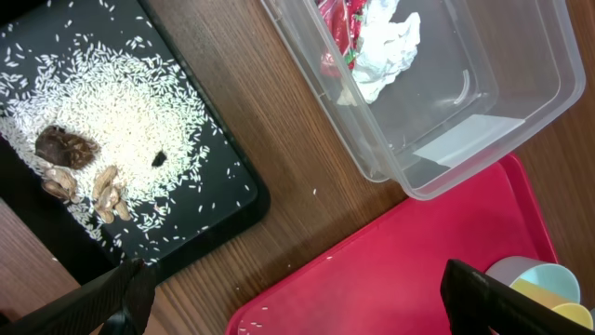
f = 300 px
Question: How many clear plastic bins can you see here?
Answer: There is one clear plastic bin.

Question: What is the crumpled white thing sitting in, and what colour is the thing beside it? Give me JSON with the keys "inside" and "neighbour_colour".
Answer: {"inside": "clear plastic bin", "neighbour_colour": "red"}

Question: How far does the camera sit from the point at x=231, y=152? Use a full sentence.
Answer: The picture puts the point at x=231, y=152 at a depth of 0.309 m.

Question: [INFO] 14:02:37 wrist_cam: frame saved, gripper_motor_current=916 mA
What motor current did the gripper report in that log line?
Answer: The gripper reported a motor current of 916 mA.

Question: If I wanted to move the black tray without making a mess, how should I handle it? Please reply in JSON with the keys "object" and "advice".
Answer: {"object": "black tray", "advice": "Keep it level and move it slowly, holding it by its edges, so the loose white grains don't spill."}

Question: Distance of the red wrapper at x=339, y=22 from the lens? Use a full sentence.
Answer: Looking through the camera, the red wrapper at x=339, y=22 is about 0.277 m away.

